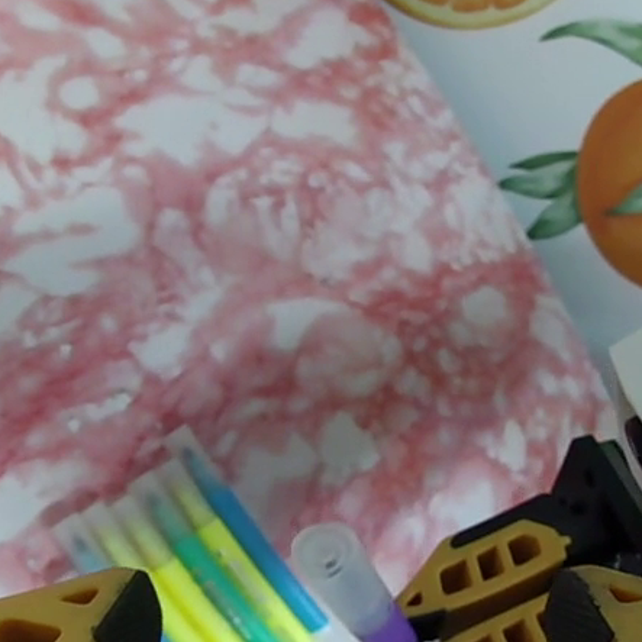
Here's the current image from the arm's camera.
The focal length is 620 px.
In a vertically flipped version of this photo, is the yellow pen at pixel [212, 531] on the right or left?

left

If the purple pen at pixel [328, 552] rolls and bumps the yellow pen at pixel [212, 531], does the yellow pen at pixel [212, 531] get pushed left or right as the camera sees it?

left

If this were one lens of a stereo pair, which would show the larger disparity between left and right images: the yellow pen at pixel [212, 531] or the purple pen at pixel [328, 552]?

the purple pen

